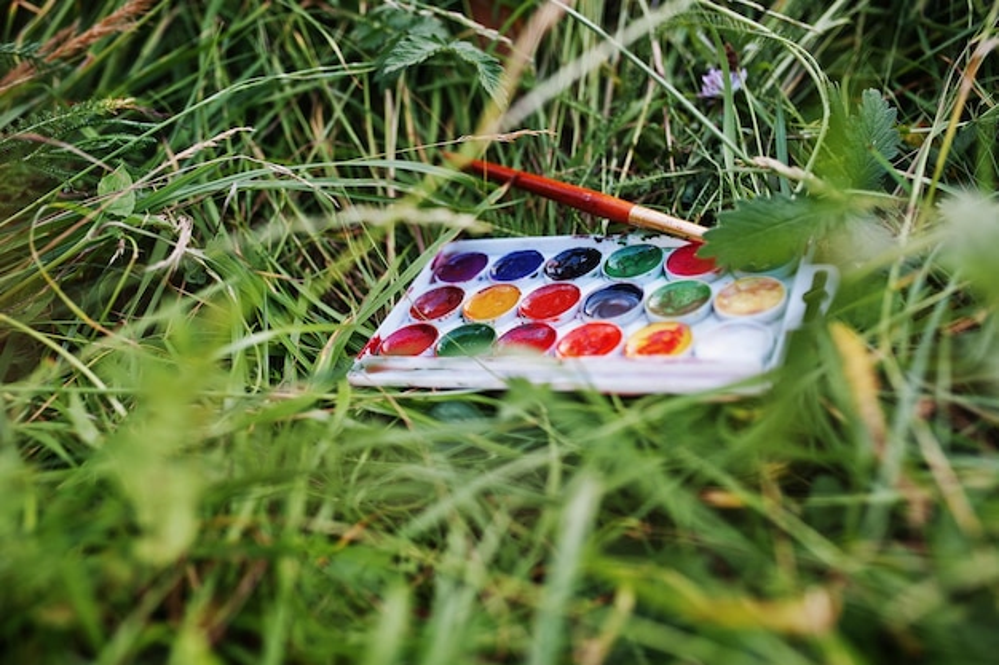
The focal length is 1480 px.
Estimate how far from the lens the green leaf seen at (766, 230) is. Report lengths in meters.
About 0.593 m.
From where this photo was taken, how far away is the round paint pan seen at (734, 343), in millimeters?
About 573 mm.
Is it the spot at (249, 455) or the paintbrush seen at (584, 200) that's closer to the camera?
The spot at (249, 455).
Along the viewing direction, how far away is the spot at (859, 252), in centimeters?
About 59.5 cm.
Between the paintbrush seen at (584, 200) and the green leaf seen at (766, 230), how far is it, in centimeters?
About 11.4 cm.
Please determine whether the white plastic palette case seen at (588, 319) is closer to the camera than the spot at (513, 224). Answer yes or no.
Yes.
